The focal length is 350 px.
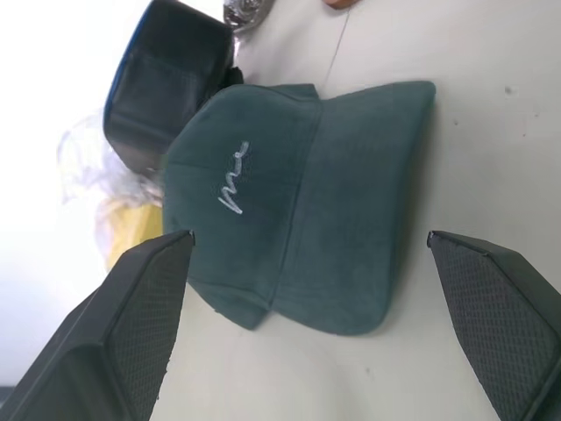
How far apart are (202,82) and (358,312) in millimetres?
341

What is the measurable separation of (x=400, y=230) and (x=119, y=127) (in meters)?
0.345

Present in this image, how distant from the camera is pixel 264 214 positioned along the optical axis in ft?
0.748

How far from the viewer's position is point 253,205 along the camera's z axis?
229mm

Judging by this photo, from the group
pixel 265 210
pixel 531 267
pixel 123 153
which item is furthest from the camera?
pixel 123 153

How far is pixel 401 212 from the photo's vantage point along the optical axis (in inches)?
6.39

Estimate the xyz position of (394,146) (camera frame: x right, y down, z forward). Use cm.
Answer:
(5.7, -3.3, 17.5)

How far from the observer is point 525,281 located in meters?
0.068

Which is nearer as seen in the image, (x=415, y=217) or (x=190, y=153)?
(x=415, y=217)

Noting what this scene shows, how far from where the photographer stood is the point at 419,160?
0.182 m

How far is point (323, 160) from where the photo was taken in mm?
216

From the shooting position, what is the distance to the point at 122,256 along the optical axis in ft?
0.248

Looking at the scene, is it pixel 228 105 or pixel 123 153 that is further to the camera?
pixel 123 153

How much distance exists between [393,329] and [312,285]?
5.2cm

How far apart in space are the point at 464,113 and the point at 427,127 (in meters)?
0.019

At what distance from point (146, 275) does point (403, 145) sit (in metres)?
0.142

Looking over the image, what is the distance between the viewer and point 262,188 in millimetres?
228

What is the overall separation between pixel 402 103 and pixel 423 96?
1.1cm

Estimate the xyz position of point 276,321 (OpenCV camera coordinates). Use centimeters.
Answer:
(-0.3, 7.5, 23.8)

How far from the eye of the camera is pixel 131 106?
0.389m

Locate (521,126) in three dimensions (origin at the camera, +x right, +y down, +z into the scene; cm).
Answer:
(10.1, -3.6, 14.4)

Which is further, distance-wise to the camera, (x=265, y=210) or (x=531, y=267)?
(x=265, y=210)

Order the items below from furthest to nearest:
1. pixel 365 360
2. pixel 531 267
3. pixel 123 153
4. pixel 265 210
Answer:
pixel 123 153, pixel 265 210, pixel 365 360, pixel 531 267
